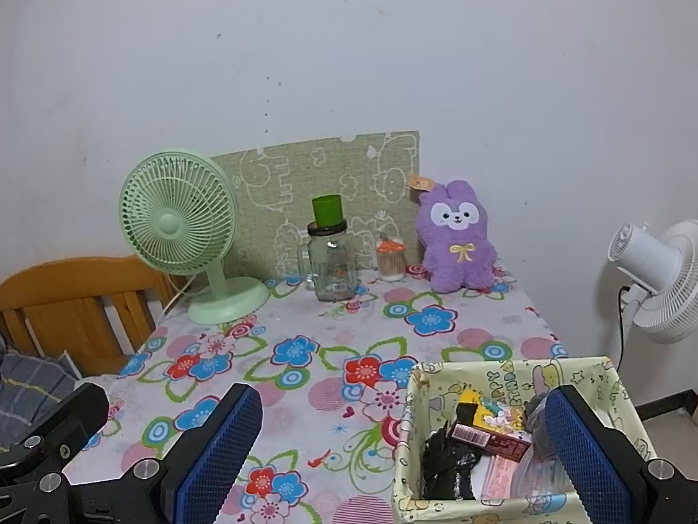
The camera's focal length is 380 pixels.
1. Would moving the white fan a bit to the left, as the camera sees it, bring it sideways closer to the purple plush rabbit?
yes
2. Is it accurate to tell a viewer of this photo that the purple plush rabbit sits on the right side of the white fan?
no
